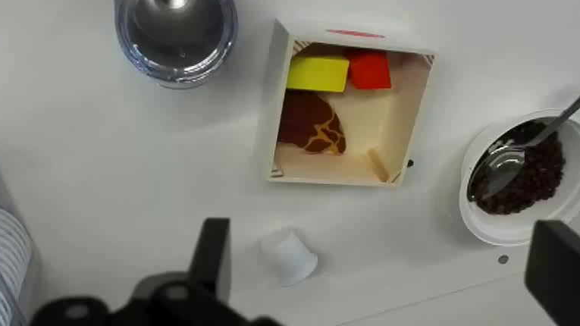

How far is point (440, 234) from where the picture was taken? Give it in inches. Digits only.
25.4
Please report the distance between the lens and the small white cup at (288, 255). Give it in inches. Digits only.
22.8
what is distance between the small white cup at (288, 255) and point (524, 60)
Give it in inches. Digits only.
12.1
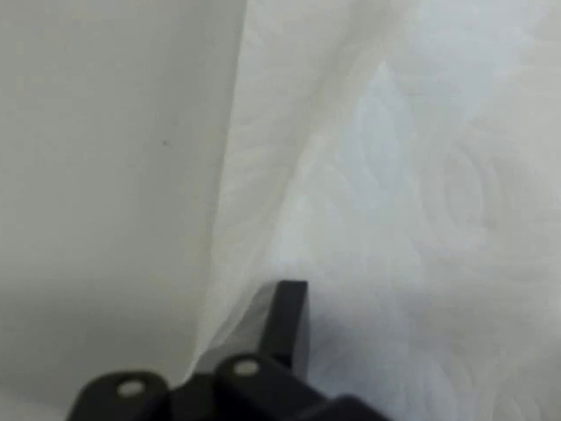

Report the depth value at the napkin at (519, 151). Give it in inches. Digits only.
6.8
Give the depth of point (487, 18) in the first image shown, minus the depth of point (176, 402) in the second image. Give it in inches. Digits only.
16.5
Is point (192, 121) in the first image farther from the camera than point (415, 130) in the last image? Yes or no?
yes
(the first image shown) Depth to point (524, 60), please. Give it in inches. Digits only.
22.1
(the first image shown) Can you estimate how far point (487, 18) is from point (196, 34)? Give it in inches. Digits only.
11.7
